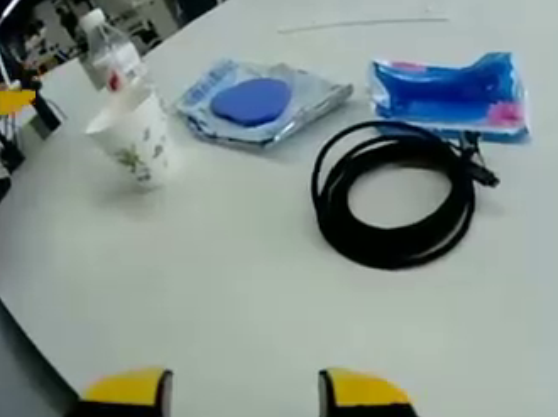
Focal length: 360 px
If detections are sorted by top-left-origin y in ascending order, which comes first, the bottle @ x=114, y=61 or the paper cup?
the bottle
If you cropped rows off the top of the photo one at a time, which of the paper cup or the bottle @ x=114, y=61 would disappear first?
the bottle
